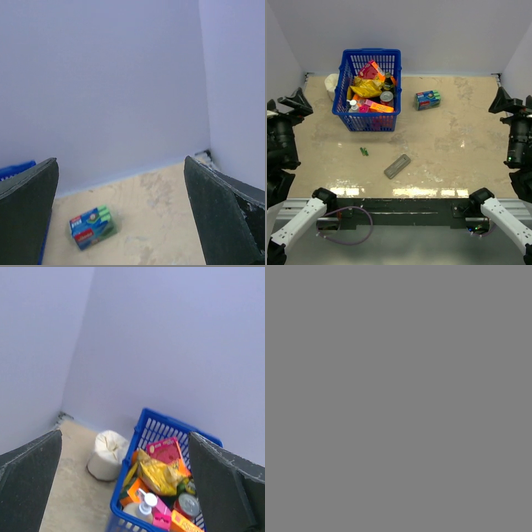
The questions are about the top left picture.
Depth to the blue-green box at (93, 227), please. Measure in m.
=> Maybe 0.597 m.
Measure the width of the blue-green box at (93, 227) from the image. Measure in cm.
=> I'd say 11.9 cm.
